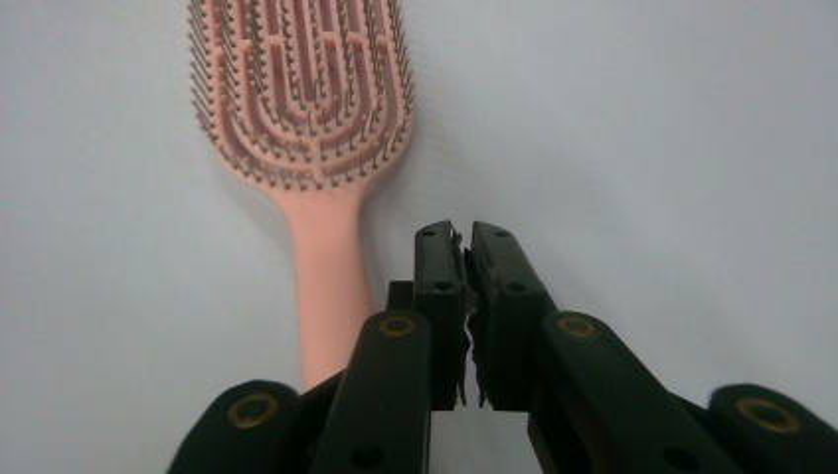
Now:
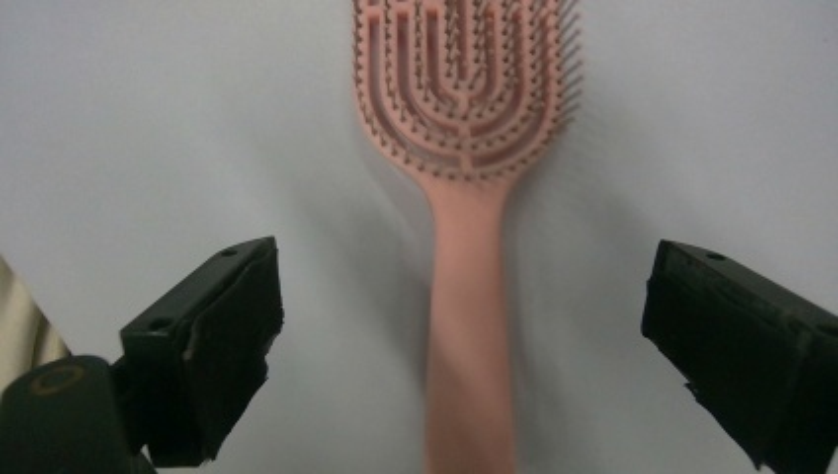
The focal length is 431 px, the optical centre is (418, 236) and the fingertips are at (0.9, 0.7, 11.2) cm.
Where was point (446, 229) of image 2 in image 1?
[302, 238]
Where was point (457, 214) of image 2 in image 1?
[312, 220]
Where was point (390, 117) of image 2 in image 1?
[241, 142]
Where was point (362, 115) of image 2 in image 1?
[215, 144]
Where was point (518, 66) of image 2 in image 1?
[362, 85]
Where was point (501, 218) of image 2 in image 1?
[355, 219]
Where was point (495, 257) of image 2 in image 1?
[355, 259]
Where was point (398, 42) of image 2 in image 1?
[245, 75]
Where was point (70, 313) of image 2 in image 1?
out of view
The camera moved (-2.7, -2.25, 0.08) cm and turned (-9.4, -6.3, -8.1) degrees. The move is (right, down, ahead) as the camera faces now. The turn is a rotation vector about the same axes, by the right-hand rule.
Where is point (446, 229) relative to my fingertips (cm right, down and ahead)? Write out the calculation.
In image 1: (302, 238)
Lens distortion: small
With the camera's turn undone = (302, 238) rotated by (9.4, 6.3, 8.1) degrees = (356, 155)
Parallax in x = 356 − 446 = -90 px
Pixels from centre = 356 − 418 = -62 px
Depth = (focal length × move right − pixels from centre × move ahead) ÷ parallax = (431 × (-2.7) − (-62) × 0.08) ÷ (-90) = (-1163.7 − (-4.96)) ÷ (-90) = -1158.74 ÷ (-90) = 12.9 cm
Right of the camera = (x − centre x) × depth ÷ focal length = (446 − 418) × 12.9 ÷ 431 = 0.8 cm
Down from the camera = (y − centre y) × depth ÷ focal length = (229 − 236) × 12.9 ÷ 431 = -0.2 cm
From the fingertips = (right, down, depth) − fingertips = (0.8, -0.2, 12.9) − (0.9, 0.7, 11.2) = (-0.1, -0.9, 1.7) cm
Would closing now pinch that exact spot? no
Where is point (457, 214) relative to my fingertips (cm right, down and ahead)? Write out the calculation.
In image 1: (312, 220)
Lens distortion: small
With the camera's turn undone = (312, 220) rotated by (9.4, 6.3, 8.1) degrees = (368, 138)
Parallax in x = 368 − 457 = -89 px
Pixels from centre = 368 − 418 = -50 px
Depth = (focal length × move right − pixels from centre × move ahead) ÷ parallax = (431 × (-2.7) − (-50) × 0.08) ÷ (-89) = (-1163.7 − (-4)) ÷ (-89) = -1159.7 ÷ (-89) = 13.0 cm
Right of the camera = (x − centre x) × depth ÷ focal length = (457 − 418) × 13.0 ÷ 431 = 1.2 cm
Down from the camera = (y − centre y) × depth ÷ focal length = (214 − 236) × 13.0 ÷ 431 = -0.7 cm
From the fingertips = (right, down, depth) − fingertips = (1.2, -0.7, 13.0) − (0.9, 0.7, 11.2) = (0.3, -1.4, 1.8) cm
Would closing now pinch that exact spot? no
